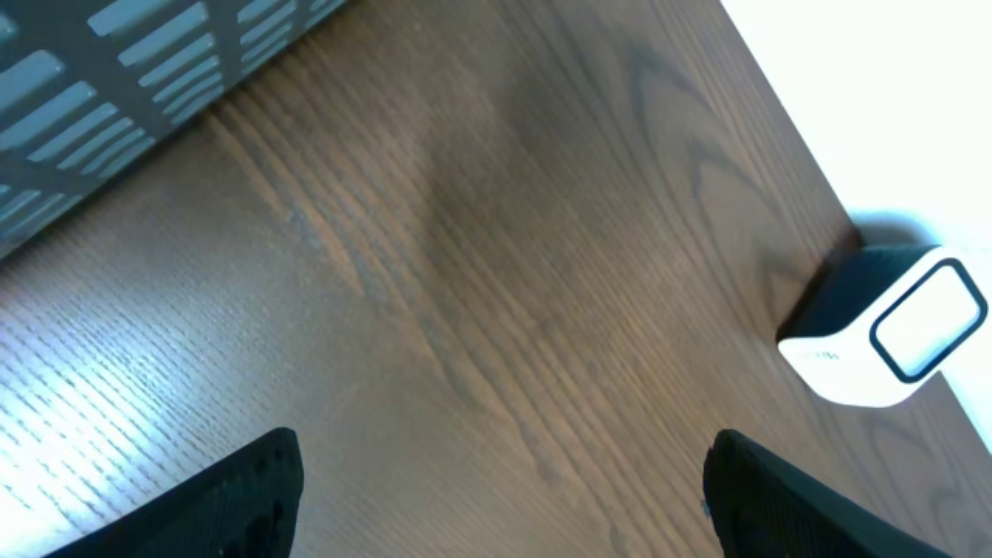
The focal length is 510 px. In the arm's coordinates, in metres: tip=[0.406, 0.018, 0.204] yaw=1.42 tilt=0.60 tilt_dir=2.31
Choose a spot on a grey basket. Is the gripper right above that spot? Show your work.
Grey basket: pixel (115, 67)
Where the gripper would land: (350, 336)
Gap right in the image ~ -0.077 m
Gap up in the image ~ 0.088 m
Image right, in the arm's axes = (cos(yaw), sin(yaw)) = (cos(1.42), sin(1.42)) = (0.150, 0.989)
Image up, in the arm's axes = (-sin(yaw), cos(yaw)) = (-0.989, 0.150)
Move = gap right * image right + gap up * image up = -0.077 * (0.150, 0.989) + 0.088 * (-0.989, 0.150) = (-0.099, -0.063) m
Target = tip + move = (0.406, 0.018) + (-0.099, -0.063) = (0.307, -0.045) m
Distance to move = sqrt((-0.099)**2 + (-0.063)**2) = 0.117 m
Lined up (within 0.02 m)? 0.117 >= 0.02, so no
